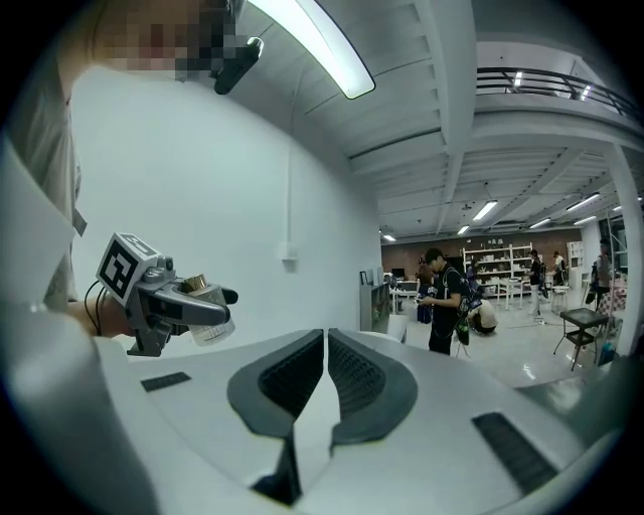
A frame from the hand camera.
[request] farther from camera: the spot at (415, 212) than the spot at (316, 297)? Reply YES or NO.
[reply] YES
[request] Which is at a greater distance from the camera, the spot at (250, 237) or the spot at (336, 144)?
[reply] the spot at (336, 144)
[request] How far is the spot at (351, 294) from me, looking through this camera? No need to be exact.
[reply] 1.53m
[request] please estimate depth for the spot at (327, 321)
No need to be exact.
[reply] 1.16m
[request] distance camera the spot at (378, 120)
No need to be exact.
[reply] 1.13m
